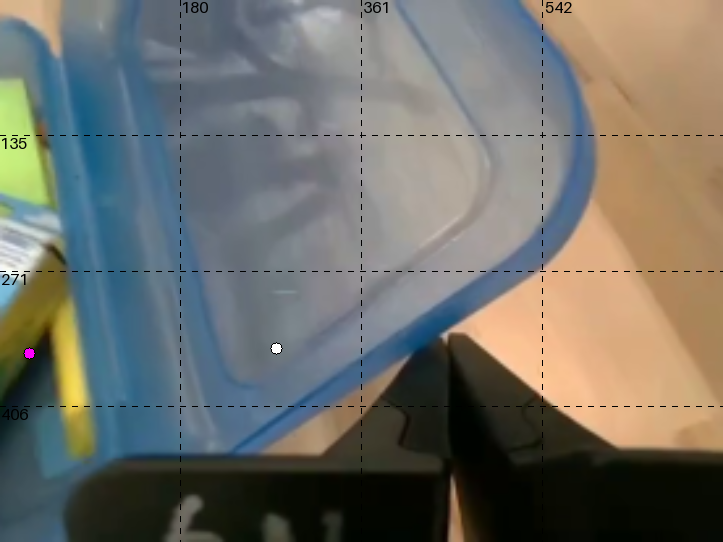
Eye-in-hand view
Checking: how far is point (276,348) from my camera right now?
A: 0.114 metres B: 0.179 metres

B

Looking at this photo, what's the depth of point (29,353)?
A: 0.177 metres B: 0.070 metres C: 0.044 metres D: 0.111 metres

A

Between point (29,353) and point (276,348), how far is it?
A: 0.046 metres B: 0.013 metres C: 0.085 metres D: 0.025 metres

C

